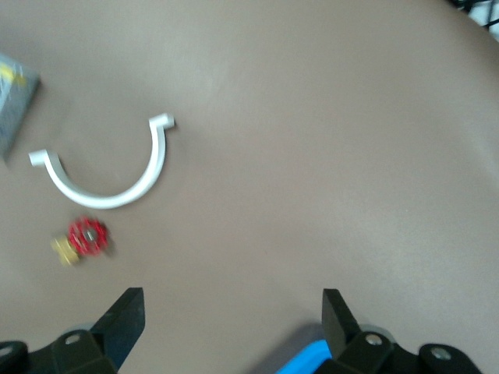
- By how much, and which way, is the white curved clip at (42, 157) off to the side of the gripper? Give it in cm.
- Looks like 26.9 cm left.
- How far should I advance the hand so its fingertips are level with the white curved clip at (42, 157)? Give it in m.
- 0.242 m.
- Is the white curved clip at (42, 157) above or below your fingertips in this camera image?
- The white curved clip at (42, 157) appears above the fingertips in the camera image.
